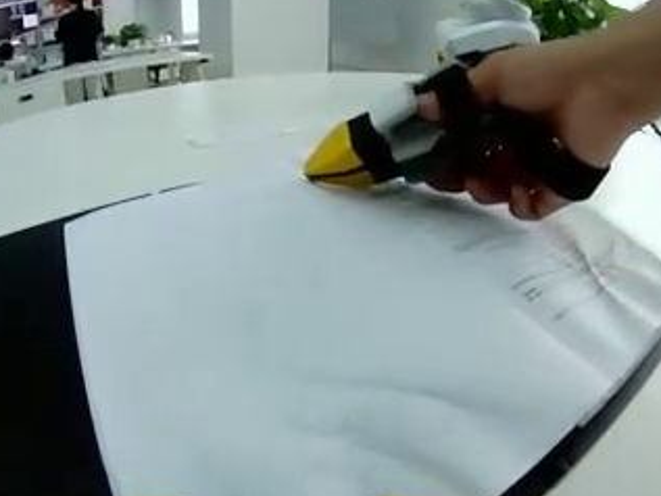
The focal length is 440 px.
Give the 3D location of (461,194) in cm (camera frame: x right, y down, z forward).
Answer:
(10.0, -4.2, 32.2)

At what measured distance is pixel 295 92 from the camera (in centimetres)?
79.4

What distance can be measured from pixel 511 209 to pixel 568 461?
18.1cm

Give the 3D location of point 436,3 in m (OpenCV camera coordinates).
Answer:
(0.778, -1.726, 2.676)

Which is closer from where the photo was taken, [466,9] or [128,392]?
[128,392]

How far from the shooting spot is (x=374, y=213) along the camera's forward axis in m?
0.281

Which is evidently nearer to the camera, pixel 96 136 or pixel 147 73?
pixel 96 136

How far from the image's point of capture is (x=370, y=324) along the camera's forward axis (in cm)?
18.8

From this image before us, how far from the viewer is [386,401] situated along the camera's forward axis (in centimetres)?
15.0

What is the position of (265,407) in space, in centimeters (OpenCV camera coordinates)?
(-2.2, 5.6, 14.6)

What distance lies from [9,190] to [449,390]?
436mm

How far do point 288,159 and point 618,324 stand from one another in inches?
12.23

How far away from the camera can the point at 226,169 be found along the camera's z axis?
37.7 centimetres

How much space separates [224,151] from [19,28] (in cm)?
497.4

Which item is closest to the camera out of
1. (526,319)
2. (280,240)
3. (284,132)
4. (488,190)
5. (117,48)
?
(526,319)

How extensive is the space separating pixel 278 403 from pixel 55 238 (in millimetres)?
214

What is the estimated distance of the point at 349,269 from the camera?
8.85 inches

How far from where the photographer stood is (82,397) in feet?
0.476

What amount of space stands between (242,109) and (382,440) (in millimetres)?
593

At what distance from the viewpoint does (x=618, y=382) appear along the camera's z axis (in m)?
0.156

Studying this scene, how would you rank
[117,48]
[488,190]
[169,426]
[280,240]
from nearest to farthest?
[169,426]
[280,240]
[488,190]
[117,48]

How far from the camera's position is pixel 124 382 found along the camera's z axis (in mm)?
153

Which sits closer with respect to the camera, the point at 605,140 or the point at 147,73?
the point at 605,140
